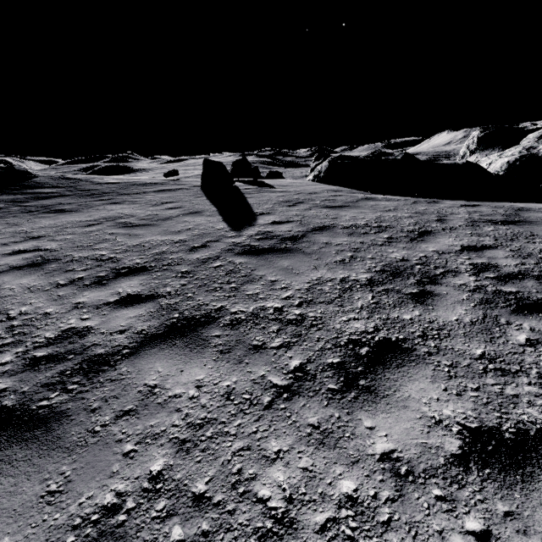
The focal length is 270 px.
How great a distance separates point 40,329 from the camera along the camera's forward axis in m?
3.32

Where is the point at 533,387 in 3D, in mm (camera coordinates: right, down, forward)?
(2140, 951, 2213)

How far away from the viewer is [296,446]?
6.16 ft

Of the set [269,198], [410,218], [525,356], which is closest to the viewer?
[525,356]

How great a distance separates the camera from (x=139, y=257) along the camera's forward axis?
17.2 ft

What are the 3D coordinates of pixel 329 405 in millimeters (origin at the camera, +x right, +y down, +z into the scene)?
(462, 1070, 2160)

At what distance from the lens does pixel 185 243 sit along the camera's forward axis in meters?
5.85

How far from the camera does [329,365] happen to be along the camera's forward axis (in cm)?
254

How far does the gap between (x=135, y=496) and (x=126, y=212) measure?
878 cm

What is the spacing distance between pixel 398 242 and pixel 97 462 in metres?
5.41

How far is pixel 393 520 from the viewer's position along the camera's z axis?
1.49 meters

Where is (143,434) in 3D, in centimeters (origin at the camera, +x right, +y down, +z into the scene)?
(-95, 122, 201)

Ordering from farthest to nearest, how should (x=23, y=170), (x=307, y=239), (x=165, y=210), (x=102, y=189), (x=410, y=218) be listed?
(x=23, y=170), (x=102, y=189), (x=165, y=210), (x=410, y=218), (x=307, y=239)

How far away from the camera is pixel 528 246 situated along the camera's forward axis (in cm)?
486

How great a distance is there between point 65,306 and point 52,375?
4.81ft

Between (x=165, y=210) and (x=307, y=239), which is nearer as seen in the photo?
(x=307, y=239)

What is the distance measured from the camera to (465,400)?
84.2 inches

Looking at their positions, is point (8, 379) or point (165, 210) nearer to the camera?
point (8, 379)

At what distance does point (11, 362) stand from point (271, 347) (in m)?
2.70

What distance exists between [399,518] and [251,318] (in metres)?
2.17

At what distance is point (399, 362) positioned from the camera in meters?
2.54

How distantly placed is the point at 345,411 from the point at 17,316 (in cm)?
425
